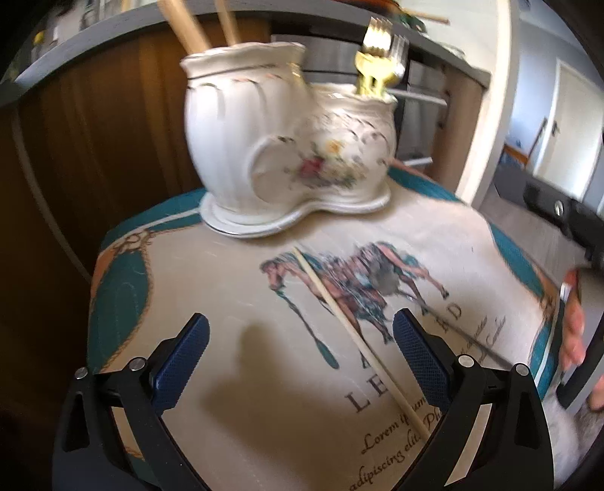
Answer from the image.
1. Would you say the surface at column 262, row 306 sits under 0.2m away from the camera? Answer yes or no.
yes
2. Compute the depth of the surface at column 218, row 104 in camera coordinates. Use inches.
about 4.3in
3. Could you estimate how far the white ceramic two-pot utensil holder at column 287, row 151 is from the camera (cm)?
about 14.1cm
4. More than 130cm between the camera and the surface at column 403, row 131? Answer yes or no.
no
